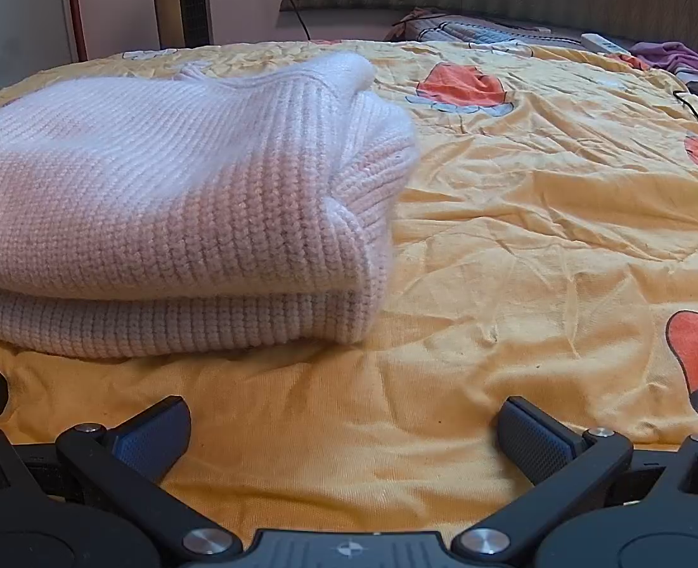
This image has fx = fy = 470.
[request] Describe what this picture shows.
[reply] A folded pale pink knitted garment lies on a wrinkled yellow bedspread with red-orange printed shapes, with an open black gripper in the foreground.
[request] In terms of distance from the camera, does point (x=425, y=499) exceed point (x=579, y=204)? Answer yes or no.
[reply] No
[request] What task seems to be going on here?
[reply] Folding or handling clothing
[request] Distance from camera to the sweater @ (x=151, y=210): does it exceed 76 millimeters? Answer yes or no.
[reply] Yes
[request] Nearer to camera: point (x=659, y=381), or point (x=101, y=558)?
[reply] Point (x=101, y=558)
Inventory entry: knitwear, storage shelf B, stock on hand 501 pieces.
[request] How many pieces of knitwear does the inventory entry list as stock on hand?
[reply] The entry lists 501 pieces on hand.
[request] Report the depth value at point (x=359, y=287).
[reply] Around 132 millimeters
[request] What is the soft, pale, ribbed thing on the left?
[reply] A folded knitted sweater
